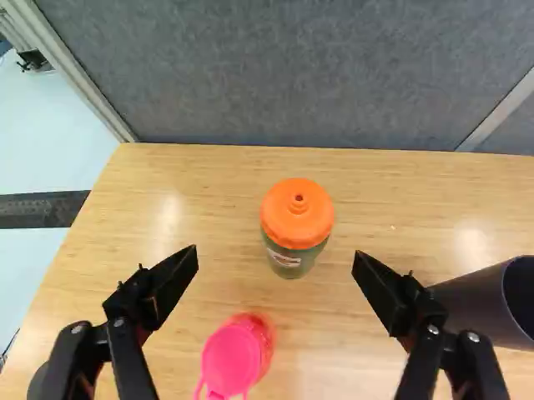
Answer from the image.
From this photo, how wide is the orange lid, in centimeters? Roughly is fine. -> ~7 centimetres
